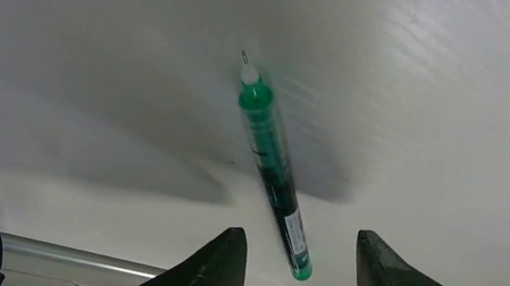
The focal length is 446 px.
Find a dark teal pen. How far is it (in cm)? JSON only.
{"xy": [274, 170], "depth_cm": 13.7}
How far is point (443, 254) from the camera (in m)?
0.200
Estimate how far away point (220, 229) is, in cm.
17.4
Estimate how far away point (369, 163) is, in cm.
14.3
